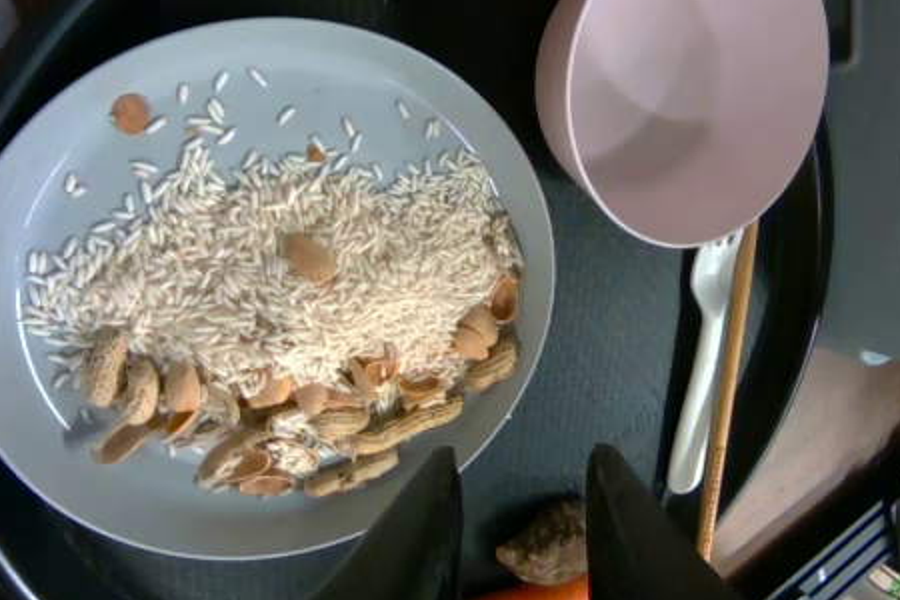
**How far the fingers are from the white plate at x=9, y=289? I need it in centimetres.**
17.6 centimetres.

